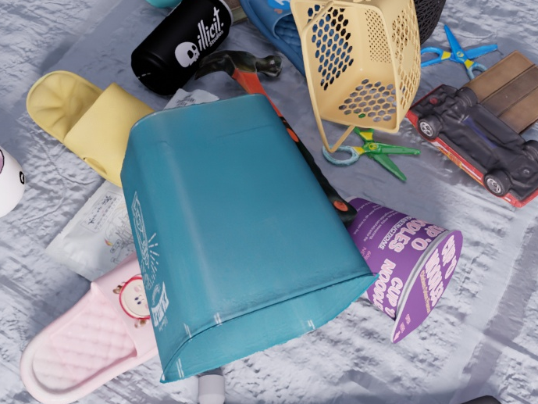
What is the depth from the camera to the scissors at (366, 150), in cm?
91.2
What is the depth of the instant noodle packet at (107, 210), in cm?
86.5
